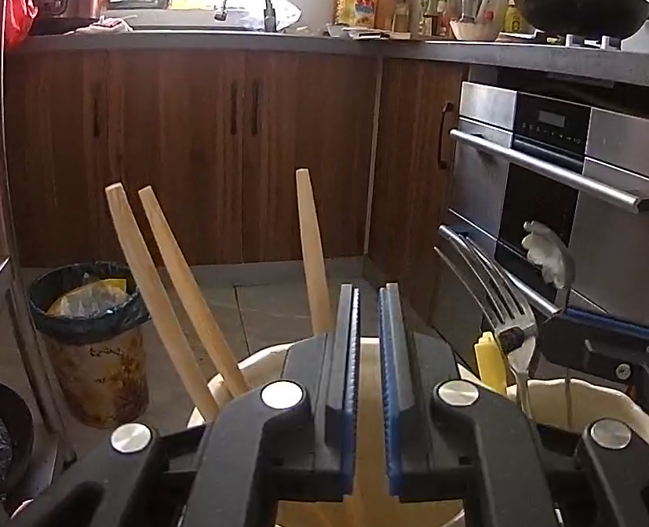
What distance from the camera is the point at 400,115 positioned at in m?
1.254

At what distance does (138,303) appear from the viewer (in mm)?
891

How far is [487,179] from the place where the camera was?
899mm

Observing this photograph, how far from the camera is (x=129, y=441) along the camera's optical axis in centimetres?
7.4

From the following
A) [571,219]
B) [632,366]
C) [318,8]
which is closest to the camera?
[632,366]

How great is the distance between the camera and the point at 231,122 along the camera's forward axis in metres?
1.322

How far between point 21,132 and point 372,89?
3.506 ft

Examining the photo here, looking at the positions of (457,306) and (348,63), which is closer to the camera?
(457,306)

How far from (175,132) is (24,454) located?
95.3cm

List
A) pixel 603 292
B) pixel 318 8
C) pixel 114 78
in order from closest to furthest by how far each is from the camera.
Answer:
pixel 603 292 → pixel 114 78 → pixel 318 8

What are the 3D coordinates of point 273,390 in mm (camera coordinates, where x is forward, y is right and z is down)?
(86, -9, 23)

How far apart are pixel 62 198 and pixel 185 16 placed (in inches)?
33.69

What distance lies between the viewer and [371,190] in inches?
59.64

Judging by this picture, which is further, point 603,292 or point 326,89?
point 326,89

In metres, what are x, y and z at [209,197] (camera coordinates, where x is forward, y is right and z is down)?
(1.400, -0.343, -0.189)

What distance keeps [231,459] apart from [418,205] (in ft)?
3.886

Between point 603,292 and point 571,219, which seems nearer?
point 603,292

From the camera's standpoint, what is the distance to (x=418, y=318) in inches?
50.21

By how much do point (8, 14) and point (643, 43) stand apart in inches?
64.28

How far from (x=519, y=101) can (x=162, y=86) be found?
3.106ft

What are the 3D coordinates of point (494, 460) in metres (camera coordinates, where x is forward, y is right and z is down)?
(0.066, 0.025, 0.031)

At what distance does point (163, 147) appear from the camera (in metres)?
1.300

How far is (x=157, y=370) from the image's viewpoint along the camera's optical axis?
1.144 meters
